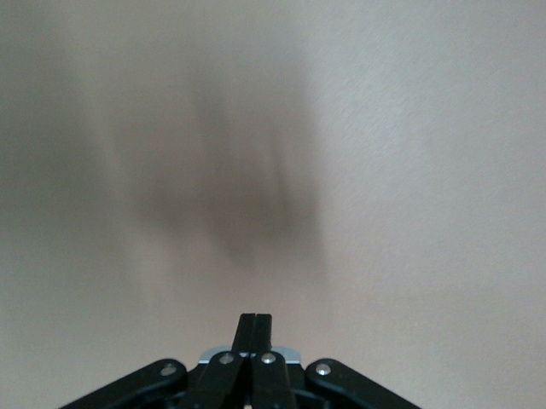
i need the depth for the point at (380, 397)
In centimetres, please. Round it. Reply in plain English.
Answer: In camera coordinates, the point at (380, 397) has a depth of 10 cm.
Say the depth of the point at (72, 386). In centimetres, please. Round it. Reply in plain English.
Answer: In camera coordinates, the point at (72, 386) has a depth of 23 cm.
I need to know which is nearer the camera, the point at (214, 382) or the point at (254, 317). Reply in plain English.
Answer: In the comparison between the point at (214, 382) and the point at (254, 317), the closer to the camera is the point at (214, 382).
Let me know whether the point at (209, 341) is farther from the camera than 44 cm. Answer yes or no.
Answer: no
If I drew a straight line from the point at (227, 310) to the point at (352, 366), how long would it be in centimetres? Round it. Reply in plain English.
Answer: As the crow flies, the point at (227, 310) to the point at (352, 366) is 9 cm.
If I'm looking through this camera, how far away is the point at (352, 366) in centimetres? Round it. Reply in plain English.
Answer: The point at (352, 366) appears at a camera distance of 21 cm.
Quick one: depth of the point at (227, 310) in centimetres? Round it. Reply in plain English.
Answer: Seen from the camera, the point at (227, 310) lies at a depth of 21 cm.
